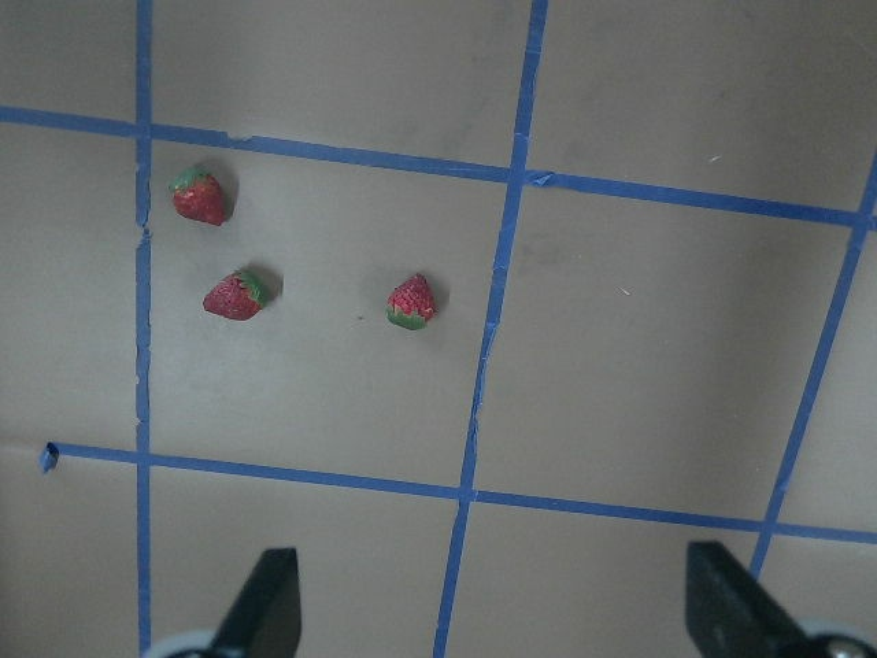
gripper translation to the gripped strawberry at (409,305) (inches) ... left by 1, up by 2 and forward by 10
